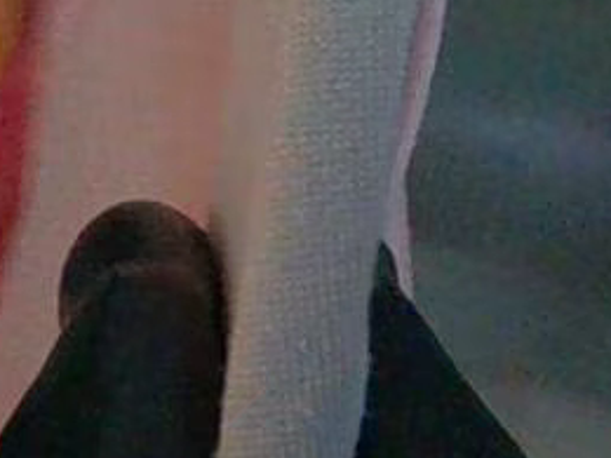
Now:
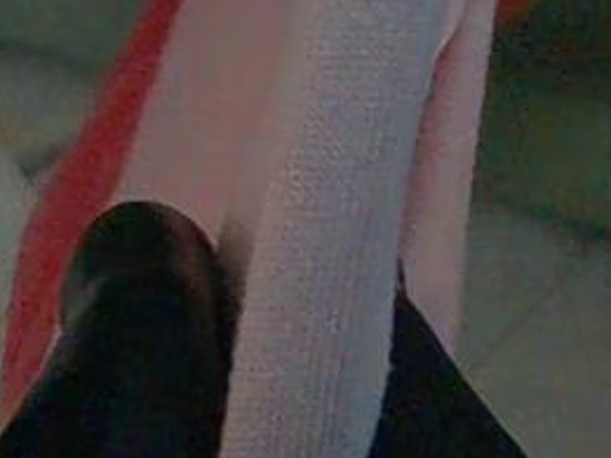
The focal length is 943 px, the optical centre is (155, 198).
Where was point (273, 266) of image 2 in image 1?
moved
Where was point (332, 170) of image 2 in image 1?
moved
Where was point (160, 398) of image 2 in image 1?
on the gripper
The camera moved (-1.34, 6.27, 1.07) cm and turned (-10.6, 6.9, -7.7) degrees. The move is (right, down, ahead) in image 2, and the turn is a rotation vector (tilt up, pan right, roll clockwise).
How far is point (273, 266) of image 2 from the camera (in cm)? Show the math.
Match in image 1: it moved, so can't triangulate
Depth by eye: about 6.0 cm
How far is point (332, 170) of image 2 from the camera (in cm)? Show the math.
Match in image 1: it moved, so can't triangulate
Depth by eye: about 6.1 cm
